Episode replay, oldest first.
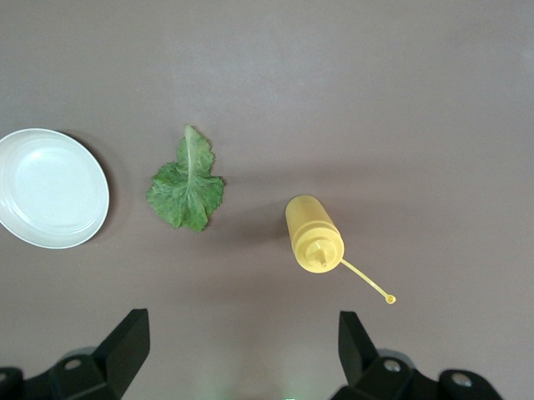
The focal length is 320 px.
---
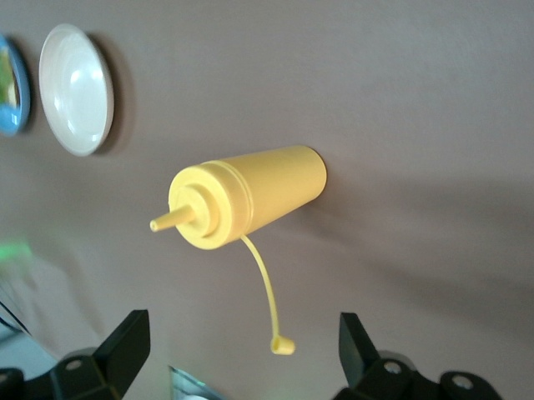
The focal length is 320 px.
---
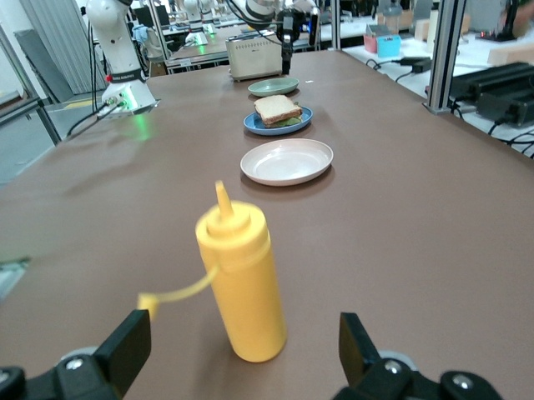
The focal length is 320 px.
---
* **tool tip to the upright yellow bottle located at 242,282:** 93 millimeters
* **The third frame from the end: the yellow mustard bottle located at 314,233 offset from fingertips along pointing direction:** 229 millimeters
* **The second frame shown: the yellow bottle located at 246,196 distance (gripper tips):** 89 millimeters
